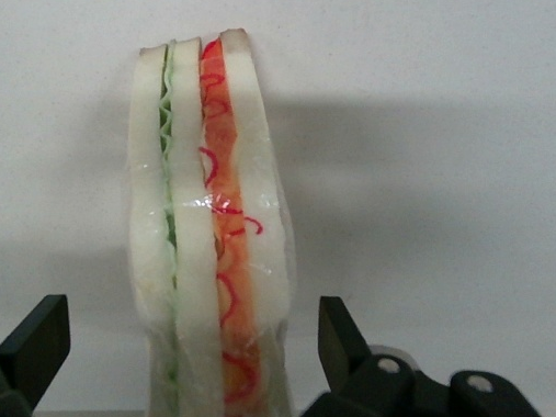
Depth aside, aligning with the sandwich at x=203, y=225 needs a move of 4 mm to the right and 39 mm up.
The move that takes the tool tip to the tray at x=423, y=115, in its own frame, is 101 mm to the right, 69 mm up and 40 mm forward.
